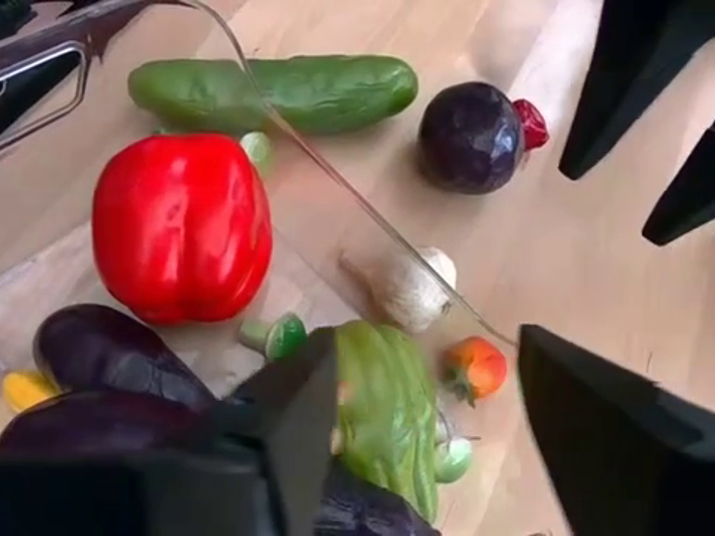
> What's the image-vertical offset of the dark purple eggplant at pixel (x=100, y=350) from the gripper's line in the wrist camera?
1.8 in down in the wrist view.
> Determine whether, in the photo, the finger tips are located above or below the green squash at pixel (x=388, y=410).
The finger tips appear above the green squash at pixel (x=388, y=410) in the photo.
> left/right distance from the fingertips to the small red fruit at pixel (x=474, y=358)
Best guess: 1.6 in right.
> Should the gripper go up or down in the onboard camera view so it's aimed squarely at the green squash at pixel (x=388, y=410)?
Shift down.
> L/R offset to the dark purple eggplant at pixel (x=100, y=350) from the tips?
4.9 in left to line up with the dark purple eggplant at pixel (x=100, y=350).
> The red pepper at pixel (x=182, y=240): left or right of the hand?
From what I can see, left.
